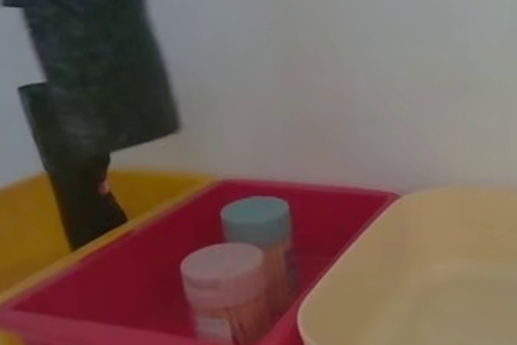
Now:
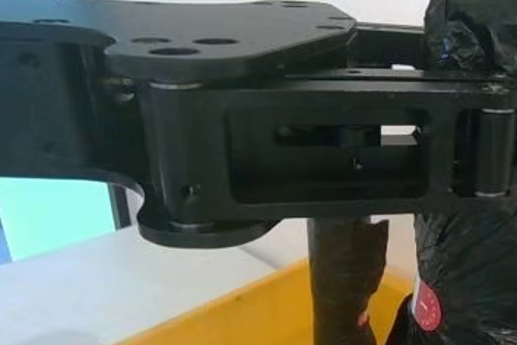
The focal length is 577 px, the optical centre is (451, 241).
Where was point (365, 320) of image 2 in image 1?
[107, 192]
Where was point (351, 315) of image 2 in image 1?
[90, 182]
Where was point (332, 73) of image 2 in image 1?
out of view
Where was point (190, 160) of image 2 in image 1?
out of view
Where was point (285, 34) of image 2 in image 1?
out of view
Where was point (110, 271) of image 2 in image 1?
out of view
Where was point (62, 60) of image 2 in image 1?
out of view
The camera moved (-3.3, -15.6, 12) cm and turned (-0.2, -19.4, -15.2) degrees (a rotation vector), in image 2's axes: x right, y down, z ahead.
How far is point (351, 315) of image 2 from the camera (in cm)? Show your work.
Same point in image 1: (90, 182)
Lens distortion: small
With the camera's turn undone = (90, 182) rotated by (0.2, 19.4, 15.2) degrees = (343, 130)
Disparity in y = 130 - 315 = -185 px
Pixels from centre = 130 - 241 = -111 px
Depth = (focal length * move down - pixels from centre * move ahead) / disparity = (577 * (-15.6) - (-111) * 12) / (-185) = (-9001.2 - (-1332)) / (-185) = -7669.2 / (-185) = 41.5 cm
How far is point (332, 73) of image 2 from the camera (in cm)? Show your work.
Same point in image 1: out of view, so can't triangulate
Depth by eye ~ 8.9 cm
